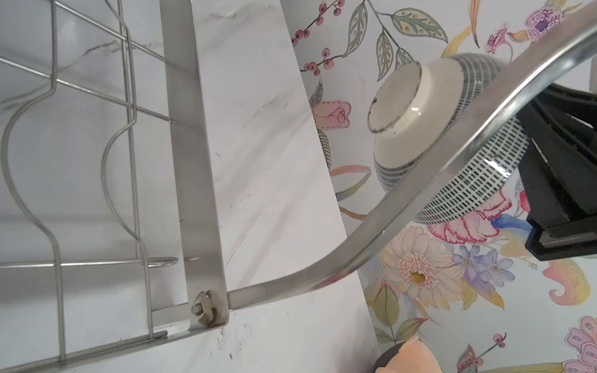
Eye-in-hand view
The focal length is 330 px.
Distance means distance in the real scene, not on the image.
Prompt: Tell me how far it is between point x=299, y=120 and point x=367, y=30.
Response: Approximately 193 mm.

Prompt: which is nearer, point x=367, y=30 or point x=299, y=120
Response: Point x=299, y=120.

Prompt: Going by depth from the camera, is point x=364, y=308 the nearer one relative to point x=345, y=83?
Response: Yes.

Prompt: Next, the distance between point x=445, y=311 and point x=100, y=104.
Response: Approximately 501 mm.

